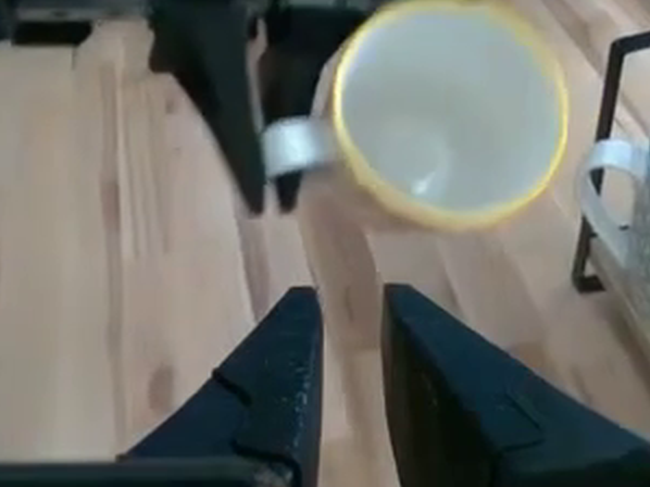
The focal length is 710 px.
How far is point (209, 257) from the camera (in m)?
0.507
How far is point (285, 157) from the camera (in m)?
0.250
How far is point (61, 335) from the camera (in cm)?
48.1
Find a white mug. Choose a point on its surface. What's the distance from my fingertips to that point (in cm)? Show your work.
Where the fingertips would meet: pixel (353, 315), depth ≈ 10.9 cm
White mug: pixel (433, 131), depth ≈ 27.2 cm
Forward = object depth − fingertip depth = 27.2 − 10.9 = 16.3 cm
Right of the fingertips ≈ 4.7 cm
Down from the fingertips ≈ -4.3 cm
Total distance = √(forward² + right² + down²) = √(16.3² + 4.7² + (-4.3)²) = 17.5 cm
